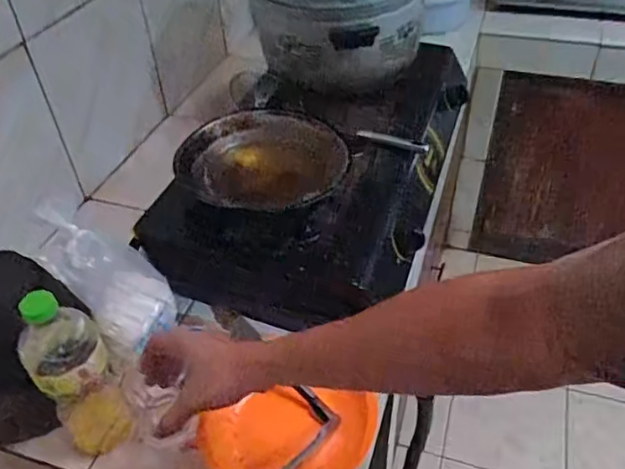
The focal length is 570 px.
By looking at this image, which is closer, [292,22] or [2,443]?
[2,443]

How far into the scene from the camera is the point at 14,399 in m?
0.677

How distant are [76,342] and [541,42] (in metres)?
1.304

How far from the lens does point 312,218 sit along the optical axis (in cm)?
75.2

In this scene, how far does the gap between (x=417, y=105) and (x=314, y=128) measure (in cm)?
30.0

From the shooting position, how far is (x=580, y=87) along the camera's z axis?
141.9 cm

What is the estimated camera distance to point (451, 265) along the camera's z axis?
1906 mm

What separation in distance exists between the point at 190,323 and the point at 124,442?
7.06 inches

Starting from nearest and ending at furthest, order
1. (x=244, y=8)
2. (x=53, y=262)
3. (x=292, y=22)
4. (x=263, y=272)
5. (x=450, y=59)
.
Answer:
1. (x=53, y=262)
2. (x=263, y=272)
3. (x=292, y=22)
4. (x=450, y=59)
5. (x=244, y=8)

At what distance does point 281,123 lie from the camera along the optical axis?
2.786 feet

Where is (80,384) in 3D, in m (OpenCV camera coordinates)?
(-0.236, 0.153, 0.579)

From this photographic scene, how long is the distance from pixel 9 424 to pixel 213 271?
299 mm

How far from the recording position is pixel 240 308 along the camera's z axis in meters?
0.755

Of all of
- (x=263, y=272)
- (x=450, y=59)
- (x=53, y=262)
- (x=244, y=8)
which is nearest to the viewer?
(x=53, y=262)

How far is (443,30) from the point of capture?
1.419 meters

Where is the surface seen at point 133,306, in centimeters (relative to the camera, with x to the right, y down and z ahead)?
(-22.6, 9.2, 72.1)

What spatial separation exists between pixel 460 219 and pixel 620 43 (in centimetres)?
65.1

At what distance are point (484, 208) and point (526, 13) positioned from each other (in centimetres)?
58.3

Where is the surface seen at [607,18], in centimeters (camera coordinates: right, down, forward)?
(72.0, -52.6, 139.0)

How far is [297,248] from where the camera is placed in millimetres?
724

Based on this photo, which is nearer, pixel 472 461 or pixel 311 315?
pixel 311 315

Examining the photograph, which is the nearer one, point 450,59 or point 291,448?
point 291,448

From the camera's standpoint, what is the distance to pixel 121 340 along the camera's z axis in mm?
695
